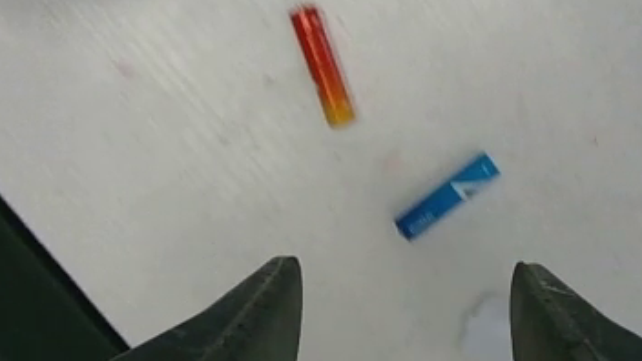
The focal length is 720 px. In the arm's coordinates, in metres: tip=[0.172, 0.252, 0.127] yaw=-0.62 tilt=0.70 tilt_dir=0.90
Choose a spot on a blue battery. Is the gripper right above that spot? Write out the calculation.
Blue battery: at (480, 172)
Spot straight below the gripper: (395, 177)
Error right in the picture ≈ 0.031 m
Error up in the picture ≈ 0.003 m
Picture right, in the arm's axes = (cos(yaw), sin(yaw)) = (cos(-0.62), sin(-0.62)) = (0.814, -0.581)
Picture up, in the arm's axes = (-sin(yaw), cos(yaw)) = (0.581, 0.814)
Move = error right × picture right + error up × picture up = 0.031 × (0.814, -0.581) + 0.003 × (0.581, 0.814) = (0.027, -0.016) m
New position = tip + move = (0.172, 0.252) + (0.027, -0.016) = (0.199, 0.236) m
Length of the move = √(0.027² + (-0.016)²) = 0.031 m
Lined up (within 0.02 m)? 0.031 ≥ 0.02, so no
